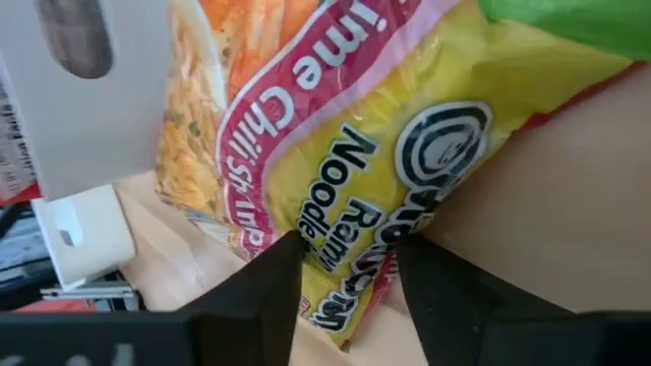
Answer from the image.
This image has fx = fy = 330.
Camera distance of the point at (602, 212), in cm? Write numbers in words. Seven centimetres
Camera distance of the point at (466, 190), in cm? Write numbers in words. Nine centimetres
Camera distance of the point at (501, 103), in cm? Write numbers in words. Seven centimetres
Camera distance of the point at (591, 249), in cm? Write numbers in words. Seven centimetres
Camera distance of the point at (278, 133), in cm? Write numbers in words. Nine centimetres
